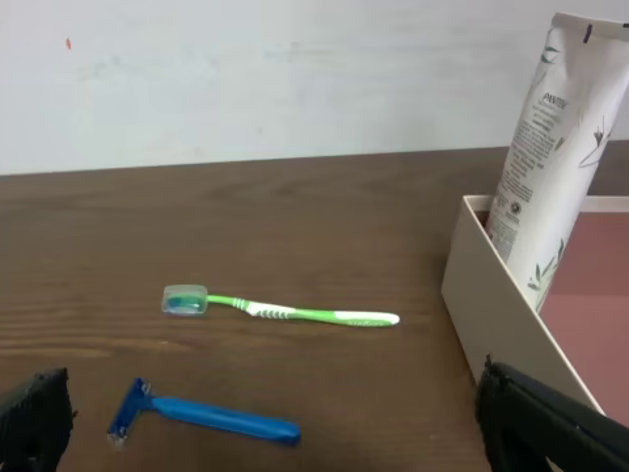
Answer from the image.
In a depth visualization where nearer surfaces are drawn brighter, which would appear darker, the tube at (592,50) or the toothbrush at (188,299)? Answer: the toothbrush
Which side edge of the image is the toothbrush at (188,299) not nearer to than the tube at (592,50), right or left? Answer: right
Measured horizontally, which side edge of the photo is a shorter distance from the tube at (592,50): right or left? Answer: right
